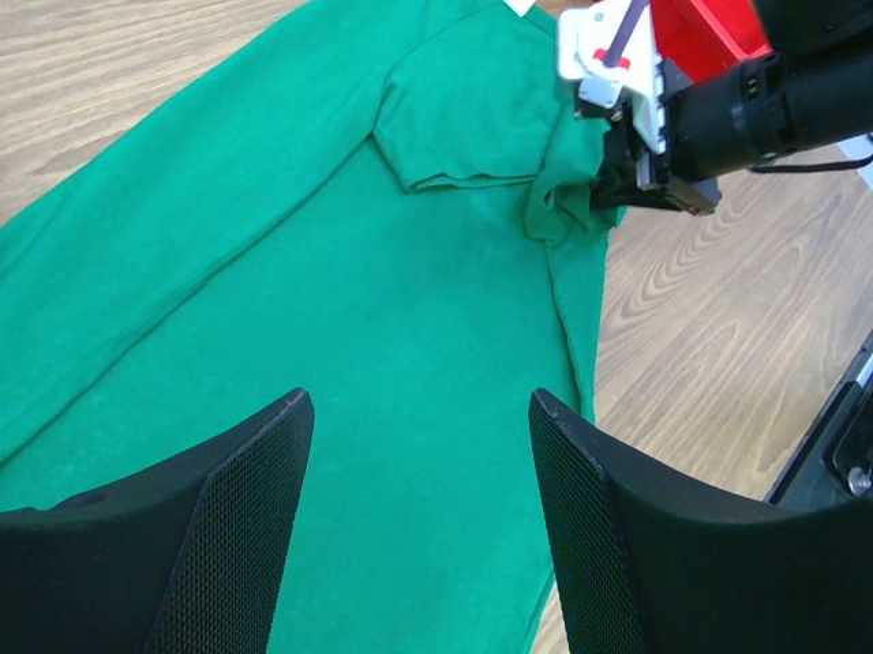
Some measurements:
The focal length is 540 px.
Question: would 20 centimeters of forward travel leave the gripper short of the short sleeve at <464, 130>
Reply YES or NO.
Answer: YES

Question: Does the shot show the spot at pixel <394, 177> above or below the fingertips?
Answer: Above

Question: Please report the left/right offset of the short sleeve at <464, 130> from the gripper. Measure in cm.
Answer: Right 2.5 centimeters

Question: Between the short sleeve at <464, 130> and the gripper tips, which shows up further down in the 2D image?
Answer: The gripper tips

